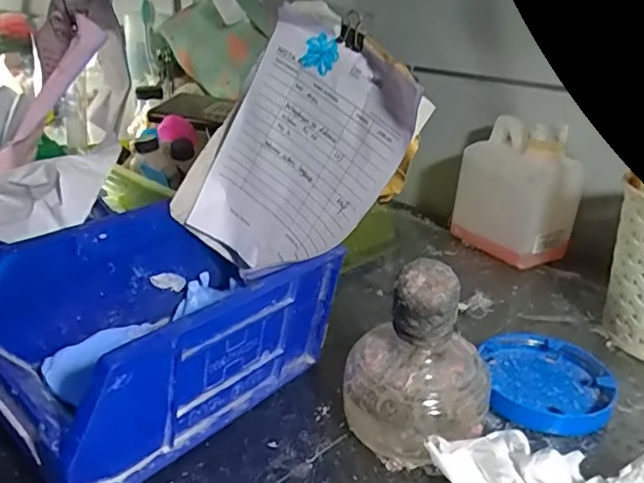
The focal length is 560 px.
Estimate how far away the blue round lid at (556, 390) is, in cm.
34.1
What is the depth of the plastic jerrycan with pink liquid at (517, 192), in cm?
52.0
